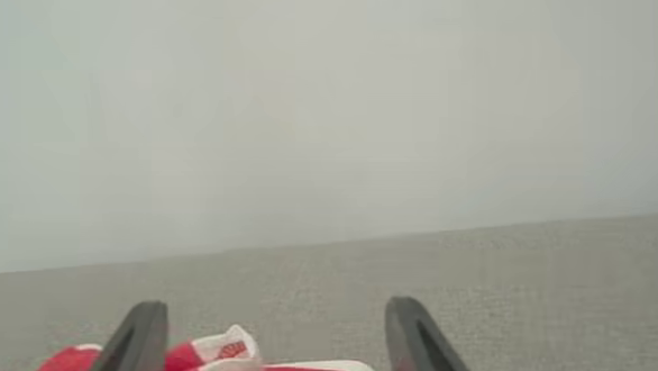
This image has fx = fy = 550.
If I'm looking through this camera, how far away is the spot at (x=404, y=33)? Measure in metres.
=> 0.515
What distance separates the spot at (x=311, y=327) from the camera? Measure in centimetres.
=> 31.6
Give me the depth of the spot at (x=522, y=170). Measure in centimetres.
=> 53.4
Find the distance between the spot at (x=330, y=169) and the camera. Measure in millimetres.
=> 573
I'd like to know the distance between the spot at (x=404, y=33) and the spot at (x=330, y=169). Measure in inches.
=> 5.6
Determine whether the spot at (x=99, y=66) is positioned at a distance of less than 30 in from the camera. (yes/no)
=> yes
